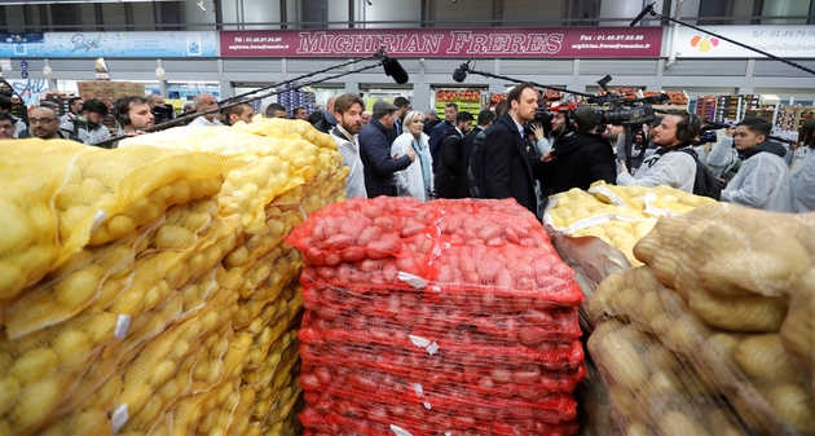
How far away from the viewer does the yellow mesh sack of potato at (132, 190) sit?
A: 296 centimeters
B: 135 centimeters
C: 200 centimeters
B

Estimate the distance between the camera and the man wearing headphones at (665, 157).
A: 87 centimeters
B: 635 centimeters
C: 328 centimeters
D: 169 centimeters
C

For this image, determine the depth of point (739, 359).
A: 82 centimeters
B: 124 centimeters
B

